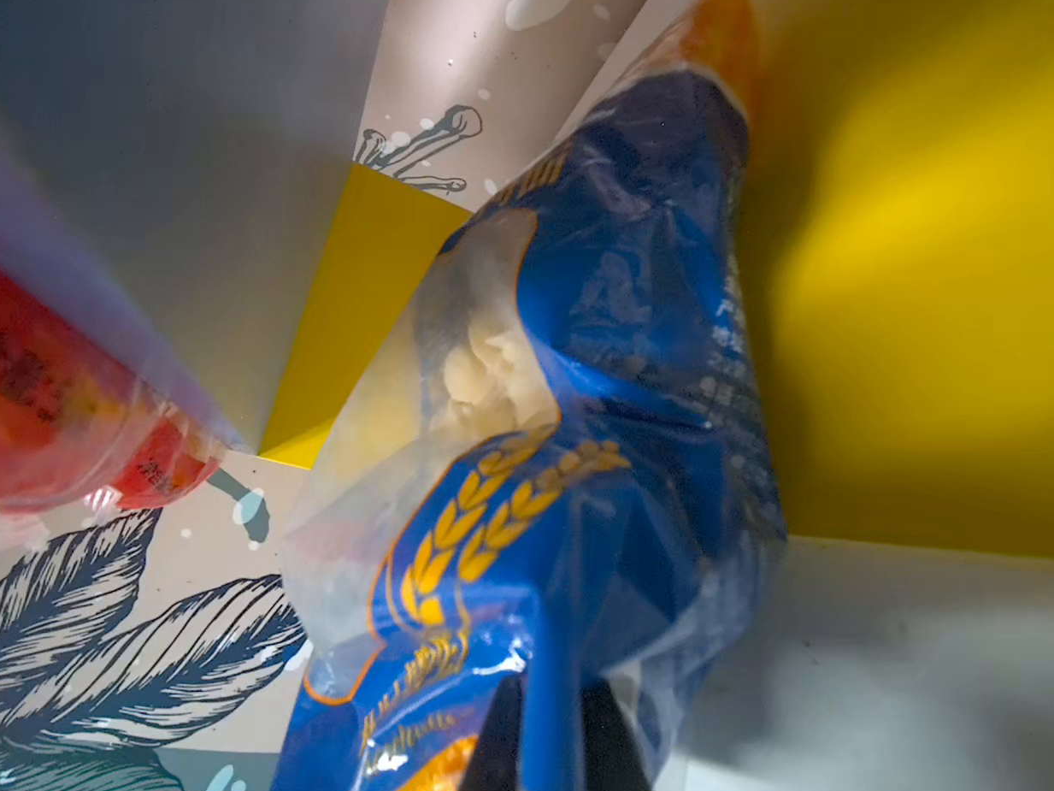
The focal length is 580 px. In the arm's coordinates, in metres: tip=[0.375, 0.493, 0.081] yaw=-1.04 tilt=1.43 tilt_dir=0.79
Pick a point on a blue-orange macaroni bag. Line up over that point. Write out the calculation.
Blue-orange macaroni bag: at (621, 398)
Spot straight below the gripper: (829, 755)
Gap right in the picture ≈ 0.023 m, after correcting for the viewing angle (in raw pixels, the point is left of the landing spot)
Gap up in the picture ≈ 0.048 m
Picture right, in the arm's axes = (cos(yaw), sin(yaw)) = (cos(-1.04), sin(-1.04)) = (0.506, -0.862)
Picture up, in the arm's axes = (-sin(yaw), cos(yaw)) = (0.862, 0.506)
Move = gap right × picture right + gap up × picture up = 0.023 × (0.506, -0.862) + 0.048 × (0.862, 0.506) = (0.053, 0.004) m
Target = tip + move = (0.375, 0.493) + (0.053, 0.004) = (0.428, 0.497) m
Length of the move = √(0.053² + 0.004²) = 0.053 m
Already lined up (within 0.02 m)? 0.053 ≥ 0.02, so no
